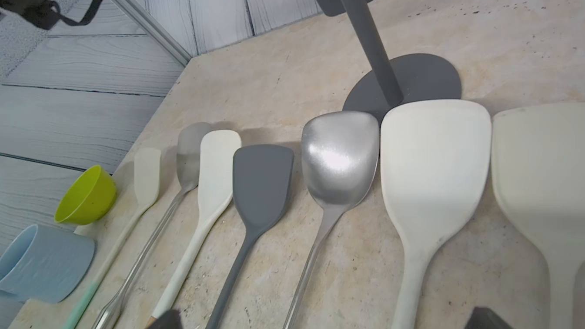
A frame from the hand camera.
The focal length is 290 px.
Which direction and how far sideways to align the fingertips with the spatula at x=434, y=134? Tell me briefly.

Roughly 8.4 centimeters to the right for the spatula at x=434, y=134.

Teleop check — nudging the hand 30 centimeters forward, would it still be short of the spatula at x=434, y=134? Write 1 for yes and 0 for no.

0

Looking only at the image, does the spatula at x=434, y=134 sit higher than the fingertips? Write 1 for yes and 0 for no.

1.

